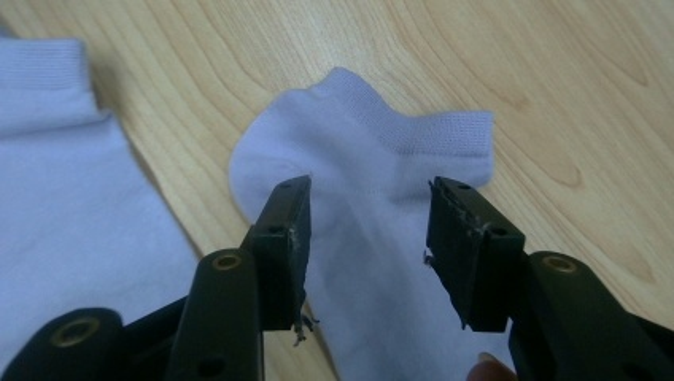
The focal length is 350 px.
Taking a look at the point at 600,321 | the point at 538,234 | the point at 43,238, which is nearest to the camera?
the point at 600,321

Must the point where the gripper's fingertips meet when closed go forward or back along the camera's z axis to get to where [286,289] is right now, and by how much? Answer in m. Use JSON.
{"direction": "back", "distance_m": 0.040}

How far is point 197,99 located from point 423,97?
0.306 ft

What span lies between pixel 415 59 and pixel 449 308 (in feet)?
0.341

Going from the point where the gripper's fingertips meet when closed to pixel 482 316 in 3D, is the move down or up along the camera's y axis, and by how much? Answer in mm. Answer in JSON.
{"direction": "down", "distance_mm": 21}

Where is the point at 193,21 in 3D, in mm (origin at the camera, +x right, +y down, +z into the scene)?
(-59, -69, 140)

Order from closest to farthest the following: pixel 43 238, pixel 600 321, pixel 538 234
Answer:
pixel 600 321
pixel 43 238
pixel 538 234

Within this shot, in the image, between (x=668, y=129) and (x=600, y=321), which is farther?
(x=668, y=129)

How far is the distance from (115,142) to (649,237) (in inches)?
8.83

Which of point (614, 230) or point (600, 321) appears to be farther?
point (614, 230)

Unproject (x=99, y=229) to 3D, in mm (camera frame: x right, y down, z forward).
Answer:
(-82, 14, 119)

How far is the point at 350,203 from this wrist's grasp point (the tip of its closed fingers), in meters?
0.010

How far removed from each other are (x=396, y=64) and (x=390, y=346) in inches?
4.55

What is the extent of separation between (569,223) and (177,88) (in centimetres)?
17.3

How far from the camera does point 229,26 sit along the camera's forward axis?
0.467 ft

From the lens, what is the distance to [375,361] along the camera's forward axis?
5.03 inches

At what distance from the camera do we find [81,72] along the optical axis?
114 millimetres

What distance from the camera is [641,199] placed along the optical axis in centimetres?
15.5

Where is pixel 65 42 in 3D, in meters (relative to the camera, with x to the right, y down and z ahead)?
(-0.088, -0.049, 0.112)

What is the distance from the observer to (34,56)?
113 mm

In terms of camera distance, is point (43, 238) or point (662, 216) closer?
point (43, 238)

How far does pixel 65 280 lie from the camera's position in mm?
116

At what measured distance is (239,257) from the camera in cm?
7.0

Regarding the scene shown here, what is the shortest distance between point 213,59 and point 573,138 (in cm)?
16.0

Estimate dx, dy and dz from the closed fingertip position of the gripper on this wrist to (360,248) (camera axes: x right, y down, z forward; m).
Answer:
(0.000, 0.016, 0.020)

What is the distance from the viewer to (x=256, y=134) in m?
0.132

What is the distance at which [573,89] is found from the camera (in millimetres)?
160
